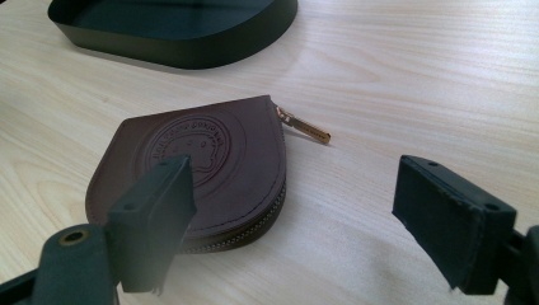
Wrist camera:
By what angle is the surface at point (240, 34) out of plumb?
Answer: 4°
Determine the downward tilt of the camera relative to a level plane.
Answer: 54°
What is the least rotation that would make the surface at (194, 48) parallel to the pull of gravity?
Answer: 3°
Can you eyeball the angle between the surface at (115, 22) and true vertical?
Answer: 88°
